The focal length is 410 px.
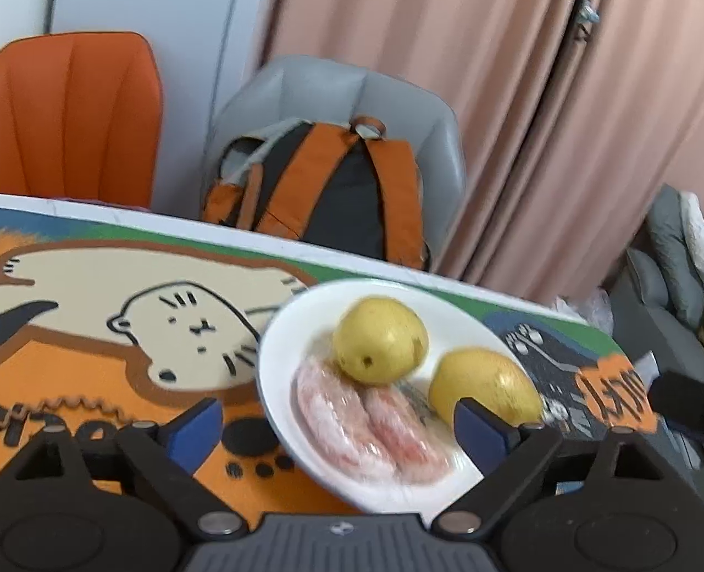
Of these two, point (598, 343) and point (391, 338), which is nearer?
point (391, 338)

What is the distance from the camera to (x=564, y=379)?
38.0cm

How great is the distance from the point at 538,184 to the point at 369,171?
3.650 ft

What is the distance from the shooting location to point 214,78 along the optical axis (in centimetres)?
83.1

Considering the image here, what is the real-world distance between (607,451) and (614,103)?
1.76 metres

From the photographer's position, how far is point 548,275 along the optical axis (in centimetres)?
181.6

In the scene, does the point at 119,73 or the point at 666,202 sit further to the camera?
the point at 666,202

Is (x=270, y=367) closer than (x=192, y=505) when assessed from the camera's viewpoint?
No

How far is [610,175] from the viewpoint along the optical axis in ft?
4.90

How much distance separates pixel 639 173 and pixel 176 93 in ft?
6.11

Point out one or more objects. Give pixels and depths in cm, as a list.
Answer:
- orange-black backpack [339,187]: 64.6 cm
- white plate [289,325]: 27.7 cm
- orange chair [64,116]: 69.0 cm

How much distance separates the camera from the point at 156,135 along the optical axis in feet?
2.50

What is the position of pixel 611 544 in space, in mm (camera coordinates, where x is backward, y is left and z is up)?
(-45, -42, -40)

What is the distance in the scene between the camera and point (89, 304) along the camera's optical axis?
278 mm

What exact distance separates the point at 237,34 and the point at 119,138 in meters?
0.35

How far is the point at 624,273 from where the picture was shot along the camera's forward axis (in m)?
1.76

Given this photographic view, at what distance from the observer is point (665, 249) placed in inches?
62.37

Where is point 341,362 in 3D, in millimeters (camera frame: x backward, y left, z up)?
(-264, 7, -50)
